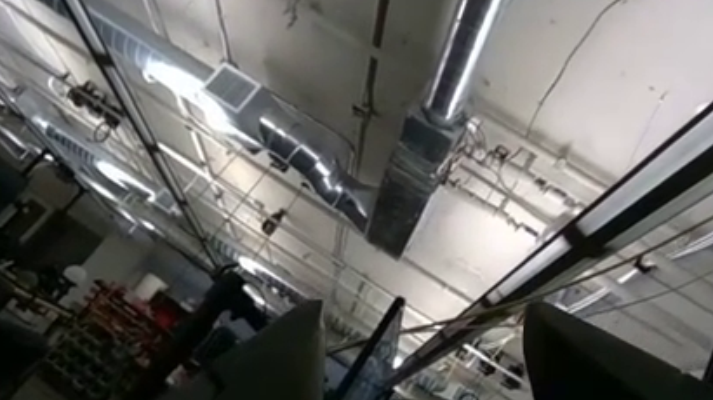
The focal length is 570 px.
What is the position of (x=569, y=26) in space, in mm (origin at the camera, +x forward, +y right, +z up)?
(2324, 881, 713)

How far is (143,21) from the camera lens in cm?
401.2

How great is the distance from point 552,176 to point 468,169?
491 millimetres

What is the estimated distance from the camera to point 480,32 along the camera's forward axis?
2.22 m

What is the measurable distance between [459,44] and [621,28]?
63.3cm

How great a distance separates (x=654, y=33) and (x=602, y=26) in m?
0.20

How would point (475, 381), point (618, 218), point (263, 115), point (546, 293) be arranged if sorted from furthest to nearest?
point (475, 381) → point (263, 115) → point (546, 293) → point (618, 218)

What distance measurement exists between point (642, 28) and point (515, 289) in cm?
125.3

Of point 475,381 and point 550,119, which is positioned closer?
point 550,119

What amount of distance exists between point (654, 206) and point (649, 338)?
231.2cm

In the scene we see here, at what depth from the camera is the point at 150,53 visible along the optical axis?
12.418 ft

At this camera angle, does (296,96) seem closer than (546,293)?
No

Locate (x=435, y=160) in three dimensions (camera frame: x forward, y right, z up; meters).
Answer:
(3.101, 0.436, 0.212)

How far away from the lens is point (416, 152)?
3.13 m

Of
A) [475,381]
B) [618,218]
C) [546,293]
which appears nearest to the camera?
[618,218]

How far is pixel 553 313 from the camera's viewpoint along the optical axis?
0.09 metres

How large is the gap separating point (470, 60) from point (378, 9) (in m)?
0.66

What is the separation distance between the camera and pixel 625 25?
86.08 inches

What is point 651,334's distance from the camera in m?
3.62

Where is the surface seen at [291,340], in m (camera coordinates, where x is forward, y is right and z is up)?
(0.085, -0.010, -0.021)

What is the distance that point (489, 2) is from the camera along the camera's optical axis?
2082 mm

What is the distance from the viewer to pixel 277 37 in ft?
11.18
